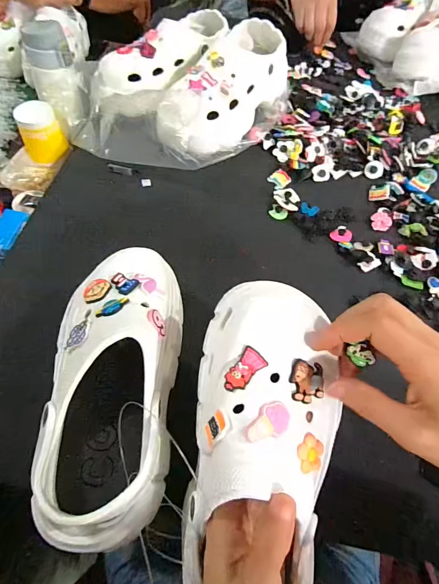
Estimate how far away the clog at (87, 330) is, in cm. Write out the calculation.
Edges: (140, 247), (83, 553)
True span ≈ 26.0 cm
Span in the image = √((140 − 83)² + (553 − 247)²) = 311 px
Focal length ≈ 340 px
Distance = focal length × true span ÷ span in the image = 340 × 26.0 ÷ 311 = 28.4 cm
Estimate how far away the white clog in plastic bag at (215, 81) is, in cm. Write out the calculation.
Edges: (280, 31), (169, 149)
True span ≈ 25.5 cm
Span in the image = √((280 − 169)² + (149 − 31)²) = 162 px
Distance = focal length × true span ÷ span in the image = 340 × 25.5 ÷ 162 = 53.5 cm
